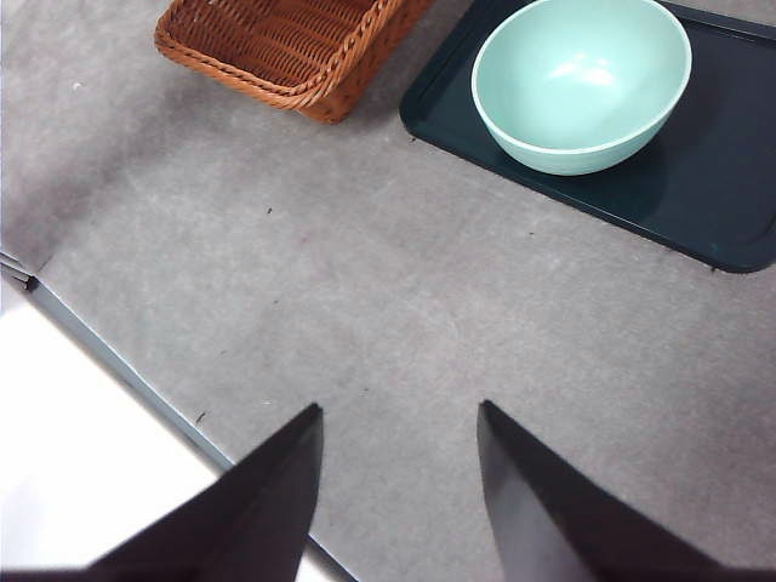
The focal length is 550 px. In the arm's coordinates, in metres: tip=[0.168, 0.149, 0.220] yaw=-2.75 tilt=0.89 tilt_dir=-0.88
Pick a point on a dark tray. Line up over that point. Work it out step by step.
Dark tray: pixel (696, 193)
Spot straight below the gripper: (520, 505)
Gap right in the picture ≈ 0.119 m
Gap up in the picture ≈ 0.170 m
Picture right, in the arm's axes = (cos(yaw), sin(yaw)) = (cos(-2.75), sin(-2.75)) = (-0.924, -0.382)
Picture up, in the arm's axes = (-sin(yaw), cos(yaw)) = (0.382, -0.924)
Move = gap right * picture right + gap up * picture up = 0.119 * (-0.924, -0.382) + 0.170 * (0.382, -0.924) = (-0.045, -0.203) m
Goal = tip + move = (0.168, 0.149) + (-0.045, -0.203) = (0.123, -0.054) m
Length of the move = sqrt((-0.045)^2 + (-0.203)^2) = 0.208 m
Lined up before moving (within 0.02 m)? 0.208 >= 0.02, so no
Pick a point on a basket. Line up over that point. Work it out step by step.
Basket: pixel (303, 55)
Spot straight below the gripper: (520, 505)
Gap right in the picture ≈ -0.142 m
Gap up in the picture ≈ 0.351 m
Picture right, in the arm's axes = (cos(yaw), sin(yaw)) = (cos(-2.75), sin(-2.75)) = (-0.924, -0.382)
Picture up, in the arm's axes = (-sin(yaw), cos(yaw)) = (0.382, -0.924)
Move = gap right * picture right + gap up * picture up = -0.142 * (-0.924, -0.382) + 0.351 * (0.382, -0.924) = (0.265, -0.270) m
Goal = tip + move = (0.168, 0.149) + (0.265, -0.270) = (0.433, -0.121) m
Length of the move = sqrt(0.265^2 + (-0.270)^2) = 0.378 m
Lined up before moving (within 0.02 m)? 0.378 >= 0.02, so no
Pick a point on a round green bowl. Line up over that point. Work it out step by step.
Round green bowl: pixel (577, 79)
Spot straight below the gripper: (520, 505)
Gap right in the picture ≈ 0.065 m
Gap up in the picture ≈ 0.268 m
Picture right, in the arm's axes = (cos(yaw), sin(yaw)) = (cos(-2.75), sin(-2.75)) = (-0.924, -0.382)
Picture up, in the arm's axes = (-sin(yaw), cos(yaw)) = (0.382, -0.924)
Move = gap right * picture right + gap up * picture up = 0.065 * (-0.924, -0.382) + 0.268 * (0.382, -0.924) = (0.042, -0.272) m
Goal = tip + move = (0.168, 0.149) + (0.042, -0.272) = (0.210, -0.123) m
Length of the move = sqrt(0.042^2 + (-0.272)^2) = 0.275 m
Lined up before moving (within 0.02 m)? 0.275 >= 0.02, so no
